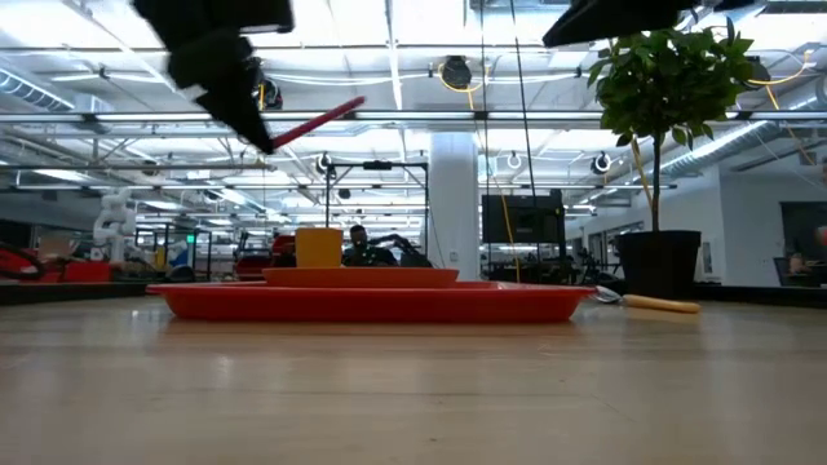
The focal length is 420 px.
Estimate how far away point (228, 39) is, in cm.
28.2
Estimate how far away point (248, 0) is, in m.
0.34
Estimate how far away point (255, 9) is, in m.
0.34
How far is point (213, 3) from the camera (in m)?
0.33
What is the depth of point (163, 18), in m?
0.32
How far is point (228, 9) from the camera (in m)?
0.33
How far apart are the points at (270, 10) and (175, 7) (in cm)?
7.0
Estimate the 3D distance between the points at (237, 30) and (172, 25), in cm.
8.2
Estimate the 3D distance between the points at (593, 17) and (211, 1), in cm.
29.1
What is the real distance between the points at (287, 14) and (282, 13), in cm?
0.4
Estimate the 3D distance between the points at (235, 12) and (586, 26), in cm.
27.1
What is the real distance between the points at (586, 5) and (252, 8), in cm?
25.8
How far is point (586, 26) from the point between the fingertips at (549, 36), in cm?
2.6
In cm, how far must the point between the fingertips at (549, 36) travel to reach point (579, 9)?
2.7
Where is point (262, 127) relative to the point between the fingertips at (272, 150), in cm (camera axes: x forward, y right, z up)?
-2.2, -0.1, 1.6
